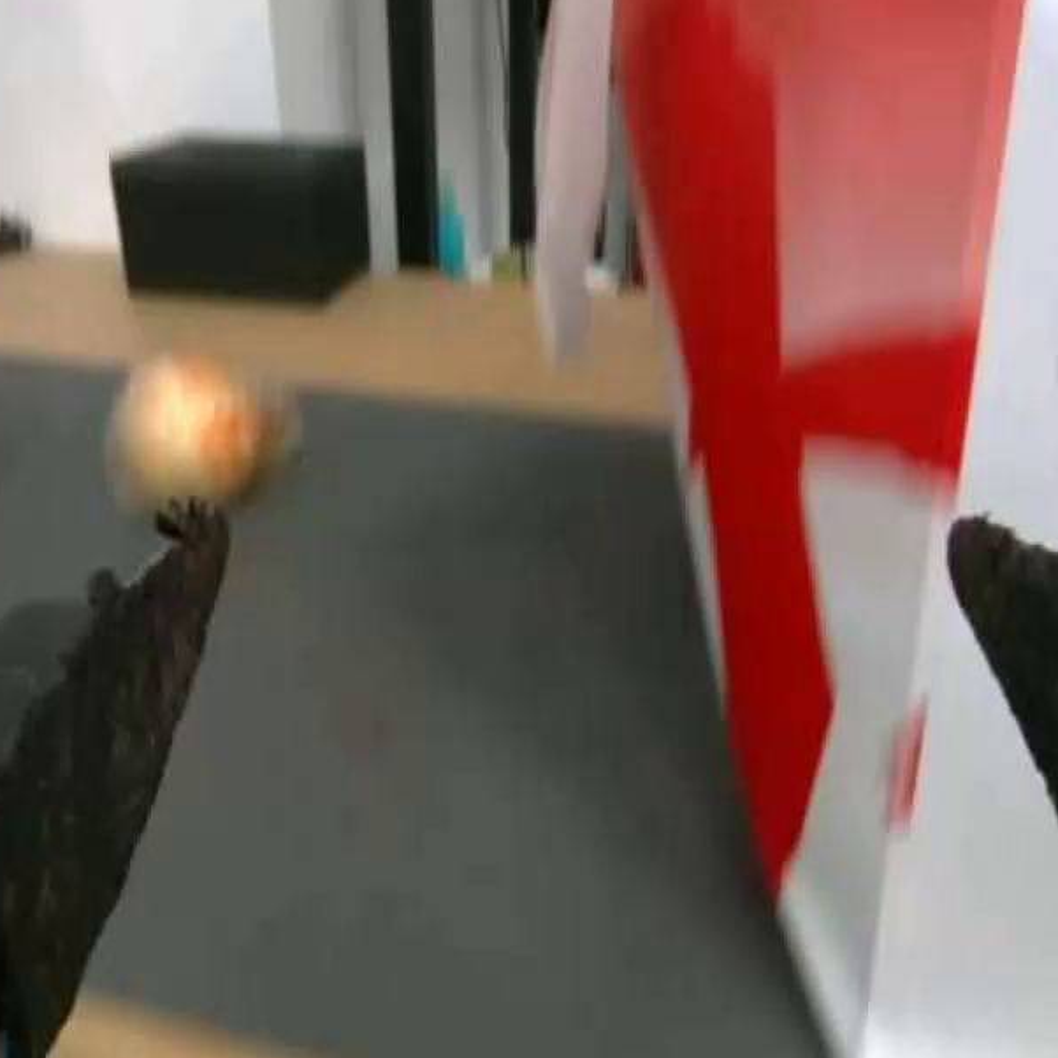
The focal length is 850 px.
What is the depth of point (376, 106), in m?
1.070
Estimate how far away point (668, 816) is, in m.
0.314
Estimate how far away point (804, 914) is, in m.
0.248
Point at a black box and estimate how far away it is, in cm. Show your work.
Location: (260, 218)
Opposite edges: (118, 211), (365, 224)
Apparent span = sqrt((365 - 118)^2 + (224 - 211)^2) = 247 px
Real span: about 22.7 cm
Depth = focal length * real span / apparent span = 850 * 22.7 / 247 = 78.1 cm
